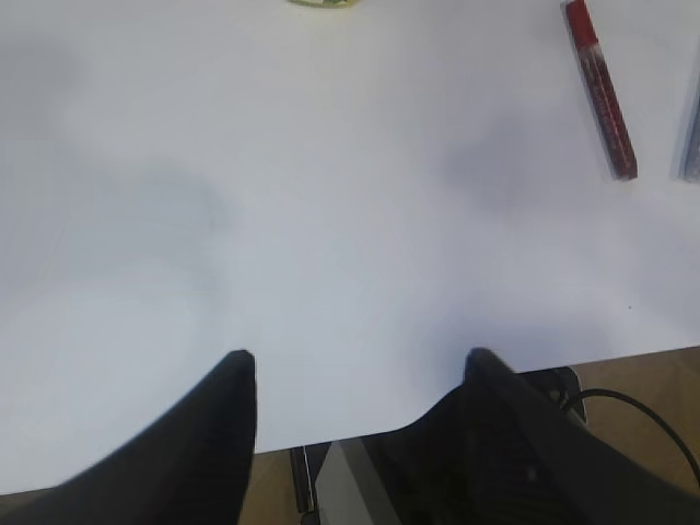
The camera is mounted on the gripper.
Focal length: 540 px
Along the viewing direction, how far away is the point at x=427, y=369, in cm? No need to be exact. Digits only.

36

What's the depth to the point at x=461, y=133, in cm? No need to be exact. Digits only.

37

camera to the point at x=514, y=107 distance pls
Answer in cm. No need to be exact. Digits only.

38

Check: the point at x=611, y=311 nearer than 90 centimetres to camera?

Yes

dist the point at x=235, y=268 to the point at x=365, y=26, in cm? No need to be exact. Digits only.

19

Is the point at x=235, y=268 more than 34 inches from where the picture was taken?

No

